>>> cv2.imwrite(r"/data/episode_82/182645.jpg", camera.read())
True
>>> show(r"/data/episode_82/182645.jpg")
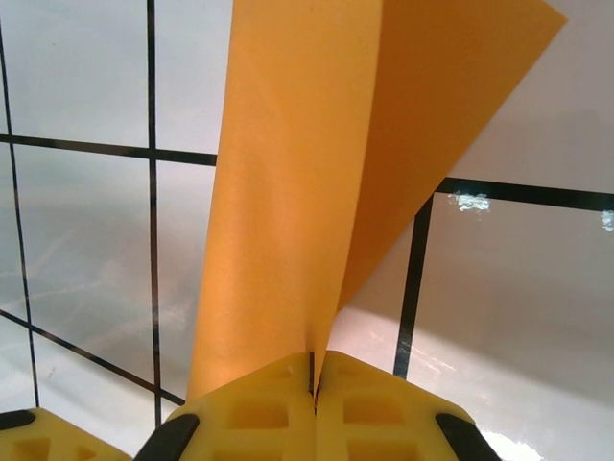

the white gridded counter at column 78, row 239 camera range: 0.172 meters
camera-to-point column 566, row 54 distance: 0.079 meters
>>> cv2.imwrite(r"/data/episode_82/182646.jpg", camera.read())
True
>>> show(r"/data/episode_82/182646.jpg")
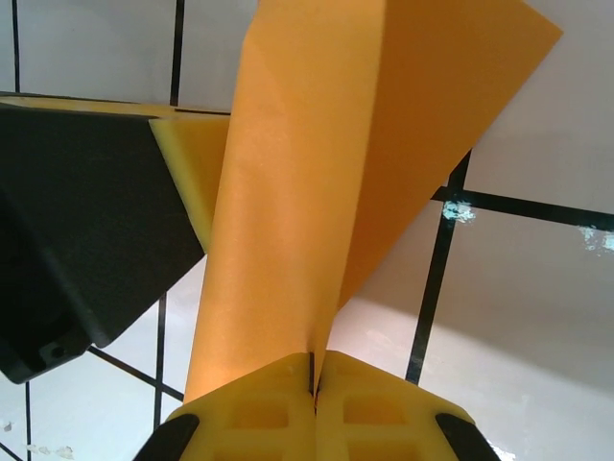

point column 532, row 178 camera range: 0.090 meters
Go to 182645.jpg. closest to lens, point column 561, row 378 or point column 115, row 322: point column 561, row 378
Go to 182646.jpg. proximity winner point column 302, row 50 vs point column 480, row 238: point column 302, row 50
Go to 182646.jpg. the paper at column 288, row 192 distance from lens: 0.083 meters
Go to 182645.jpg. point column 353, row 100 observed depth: 0.098 meters
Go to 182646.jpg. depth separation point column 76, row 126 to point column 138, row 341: 0.092 meters
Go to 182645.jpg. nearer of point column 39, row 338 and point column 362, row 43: point column 362, row 43
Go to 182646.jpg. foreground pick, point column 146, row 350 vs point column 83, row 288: point column 83, row 288
